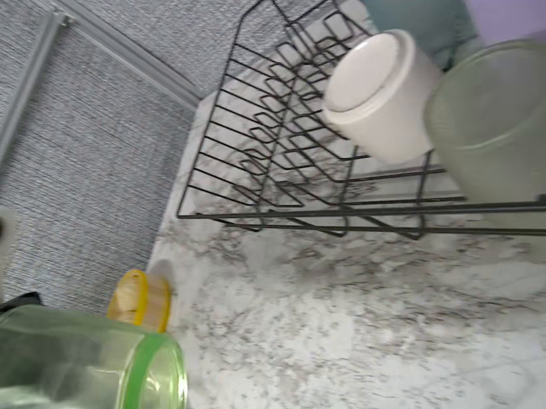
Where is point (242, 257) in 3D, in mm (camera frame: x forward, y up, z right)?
(547, -79, -51)

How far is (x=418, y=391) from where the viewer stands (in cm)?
30.9

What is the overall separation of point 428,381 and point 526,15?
23.9cm

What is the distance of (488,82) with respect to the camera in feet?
0.716

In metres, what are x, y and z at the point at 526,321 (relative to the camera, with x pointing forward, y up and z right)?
(0.287, -0.078, 0.169)

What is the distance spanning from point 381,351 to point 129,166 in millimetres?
713

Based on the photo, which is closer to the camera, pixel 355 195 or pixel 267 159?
pixel 355 195

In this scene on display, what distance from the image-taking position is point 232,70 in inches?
34.15

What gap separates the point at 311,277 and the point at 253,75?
1.538ft

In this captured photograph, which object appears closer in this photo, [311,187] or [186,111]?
[311,187]

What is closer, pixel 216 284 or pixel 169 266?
pixel 216 284

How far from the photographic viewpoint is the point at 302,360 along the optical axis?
1.291 feet

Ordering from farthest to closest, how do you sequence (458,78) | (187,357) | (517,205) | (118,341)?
(187,357)
(458,78)
(517,205)
(118,341)

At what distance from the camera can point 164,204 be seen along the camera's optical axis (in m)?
0.894

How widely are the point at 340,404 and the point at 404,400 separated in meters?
0.060

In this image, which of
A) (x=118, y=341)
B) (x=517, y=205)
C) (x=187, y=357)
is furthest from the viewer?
(x=187, y=357)

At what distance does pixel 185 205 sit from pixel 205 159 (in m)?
0.108

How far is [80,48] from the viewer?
2.576ft

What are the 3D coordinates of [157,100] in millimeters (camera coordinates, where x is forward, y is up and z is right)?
(911, 261, -314)

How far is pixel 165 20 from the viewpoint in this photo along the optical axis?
0.775 m

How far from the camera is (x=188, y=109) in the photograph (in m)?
0.972

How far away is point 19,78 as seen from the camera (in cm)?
67.9

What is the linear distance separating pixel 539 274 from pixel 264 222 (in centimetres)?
31.5
